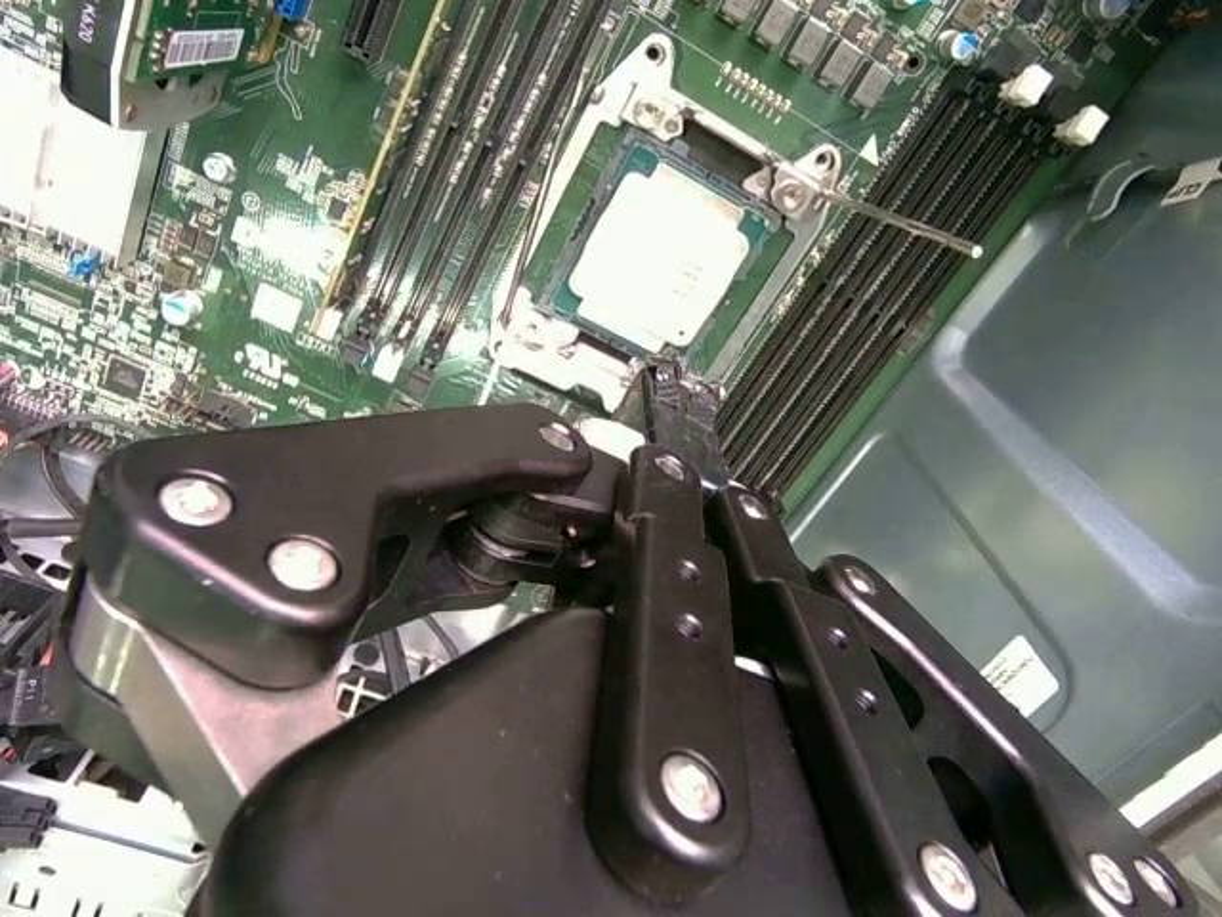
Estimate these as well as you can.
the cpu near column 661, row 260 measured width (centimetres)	4
